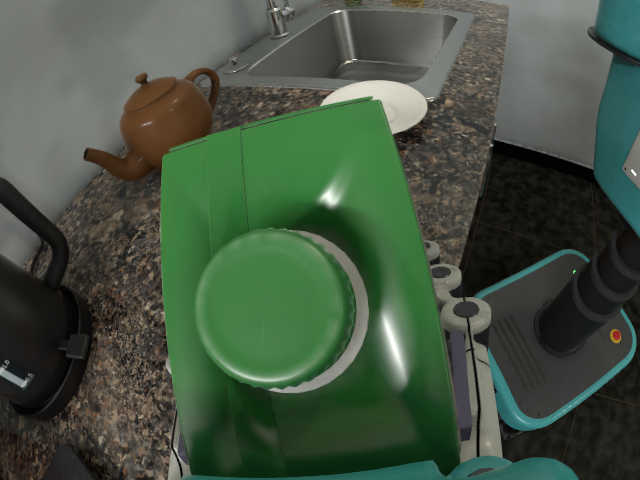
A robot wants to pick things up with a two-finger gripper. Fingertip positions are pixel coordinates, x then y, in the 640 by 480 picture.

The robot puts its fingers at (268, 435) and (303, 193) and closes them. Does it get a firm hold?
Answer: Yes

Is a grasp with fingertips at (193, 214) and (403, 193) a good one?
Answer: No

